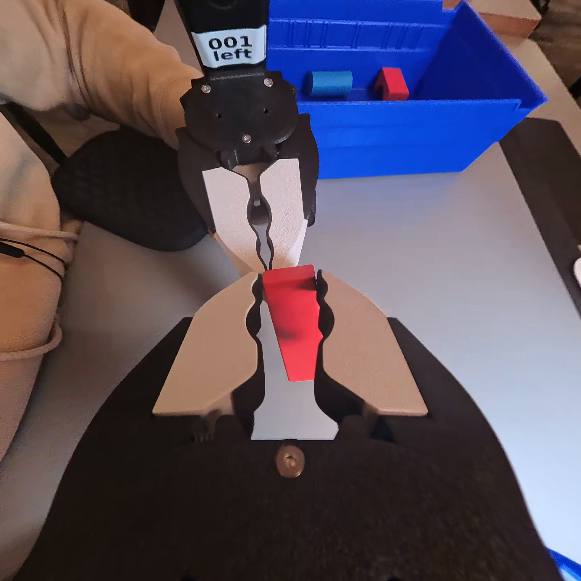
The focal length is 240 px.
- what depth is the grey table seen at (440, 283) at
(Unit: centimeters) Format: JSON
- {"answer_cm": 28.0}
- what depth is the small red block seen at (391, 85) at
(Unit: centimeters) Format: JSON
- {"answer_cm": 35.9}
- what depth is the blue bin seen at (408, 132) at
(Unit: centimeters) Format: JSON
- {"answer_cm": 26.5}
- what depth is the red pillar block seen at (292, 314) at
(Unit: centimeters) Format: JSON
- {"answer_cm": 14.7}
- what depth is the blue cylinder seen at (328, 83) at
(Unit: centimeters) Format: JSON
- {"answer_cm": 35.9}
- what depth is point (15, 172) at
(Unit: centimeters) Format: JSON
- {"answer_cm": 21.5}
- Find the distance between point (533, 274) and the camera. (Unit: centimeters) Format: JSON
- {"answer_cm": 29.6}
- Along the viewing direction, how far away is point (31, 251), in centimeters? Format: JSON
- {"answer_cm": 20.3}
